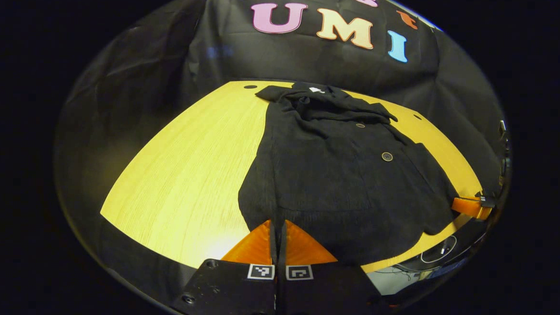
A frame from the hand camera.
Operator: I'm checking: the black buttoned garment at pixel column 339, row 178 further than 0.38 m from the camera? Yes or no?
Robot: no
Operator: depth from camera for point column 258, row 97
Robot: about 0.407 m
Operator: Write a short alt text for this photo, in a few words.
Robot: Dark garment on a wooden table
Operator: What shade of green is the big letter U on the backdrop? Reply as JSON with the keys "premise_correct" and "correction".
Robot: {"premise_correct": false, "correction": "The letter U is pink or light purple, not green."}
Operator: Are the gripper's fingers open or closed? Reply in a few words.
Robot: Closed, or nearly so
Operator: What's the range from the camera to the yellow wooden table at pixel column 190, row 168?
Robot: about 0.182 m
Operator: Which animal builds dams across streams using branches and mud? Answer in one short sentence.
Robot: Beavers build dams from branches and mud.
